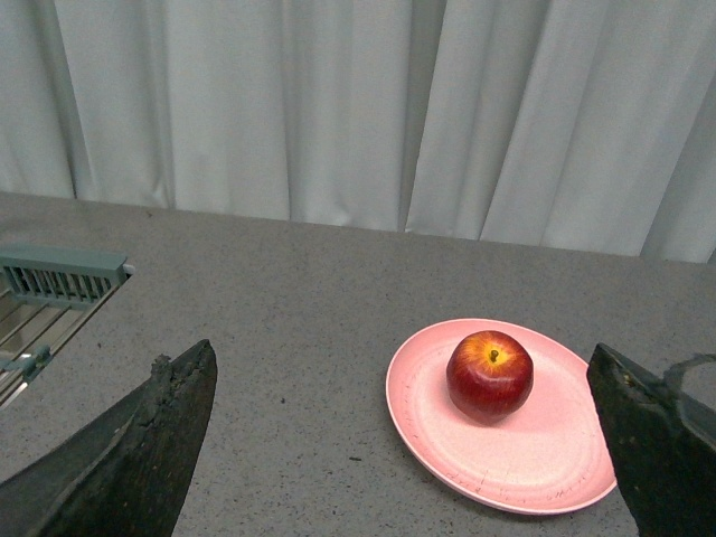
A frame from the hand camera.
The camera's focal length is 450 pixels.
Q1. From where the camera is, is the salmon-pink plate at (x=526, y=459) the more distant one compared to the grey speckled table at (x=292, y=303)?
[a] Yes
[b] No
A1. b

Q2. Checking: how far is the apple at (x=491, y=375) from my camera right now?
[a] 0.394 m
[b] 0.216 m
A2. a

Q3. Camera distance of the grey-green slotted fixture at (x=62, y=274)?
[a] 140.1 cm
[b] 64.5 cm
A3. b

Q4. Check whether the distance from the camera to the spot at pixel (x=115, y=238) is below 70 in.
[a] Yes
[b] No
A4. a

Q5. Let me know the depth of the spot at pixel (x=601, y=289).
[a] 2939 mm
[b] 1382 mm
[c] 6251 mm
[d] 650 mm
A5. d

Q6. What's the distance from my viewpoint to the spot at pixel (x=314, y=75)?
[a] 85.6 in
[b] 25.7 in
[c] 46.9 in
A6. b

